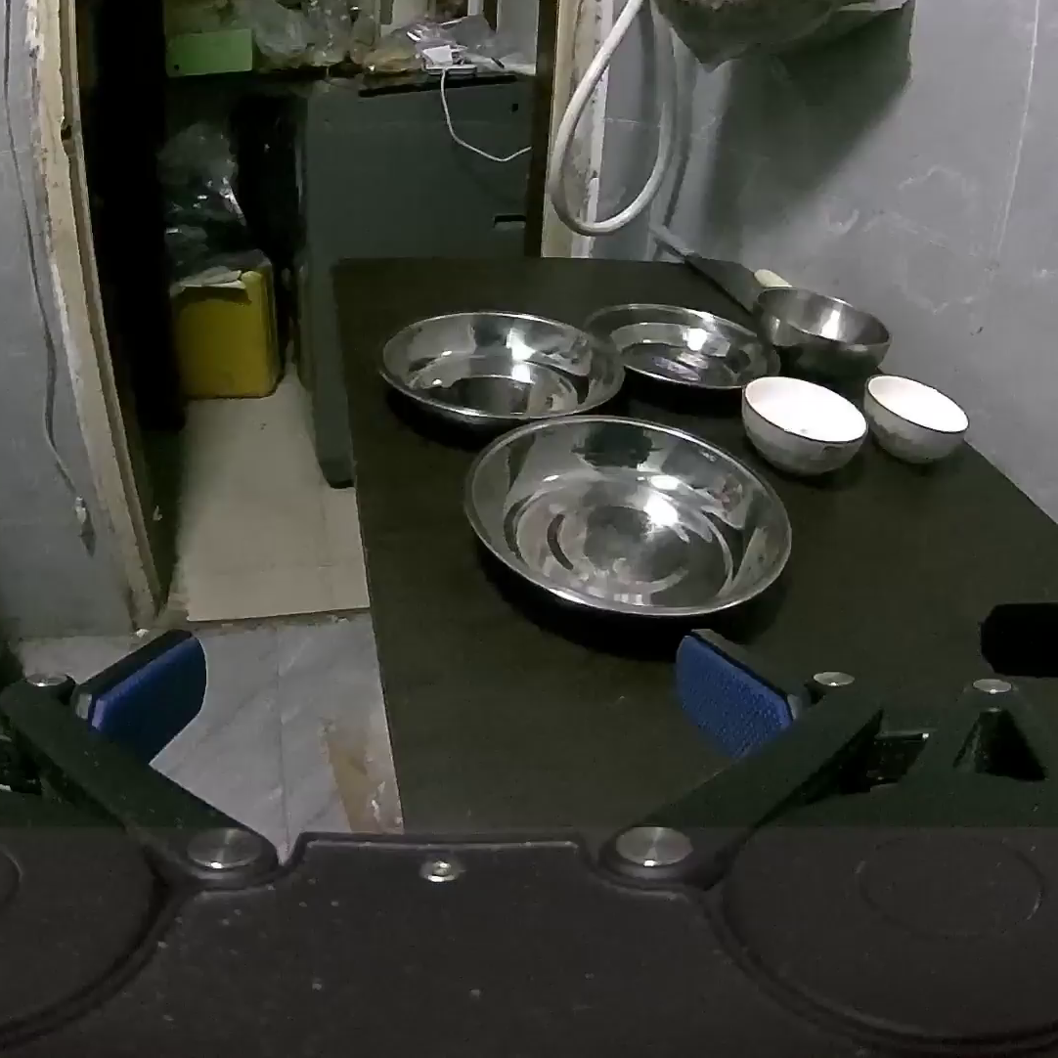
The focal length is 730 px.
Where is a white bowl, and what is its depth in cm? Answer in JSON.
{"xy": [912, 419], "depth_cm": 43.3}
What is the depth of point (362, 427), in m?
0.470
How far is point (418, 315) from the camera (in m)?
0.628
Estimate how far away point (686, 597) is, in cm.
33.4
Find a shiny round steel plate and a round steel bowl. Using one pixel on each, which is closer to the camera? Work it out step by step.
Shiny round steel plate: at (668, 345), depth ≈ 59.2 cm
Round steel bowl: at (630, 517), depth ≈ 38.3 cm
Comparison: 38.3 < 59.2
Closer: round steel bowl
